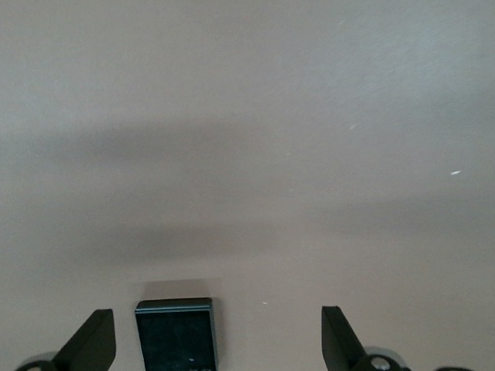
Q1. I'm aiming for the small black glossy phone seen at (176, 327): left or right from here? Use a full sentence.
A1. The lateral correction needed for the small black glossy phone seen at (176, 327) is to the left.

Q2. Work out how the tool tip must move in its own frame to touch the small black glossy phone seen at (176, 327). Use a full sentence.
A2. Using the gripper's own axes, the move from the fingertips to the small black glossy phone seen at (176, 327) is 4.8 centimetres to the left, 8.9 centimetres down and 15.1 centimetres forward.

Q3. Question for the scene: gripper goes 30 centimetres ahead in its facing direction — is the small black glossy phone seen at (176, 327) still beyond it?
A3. Nope.

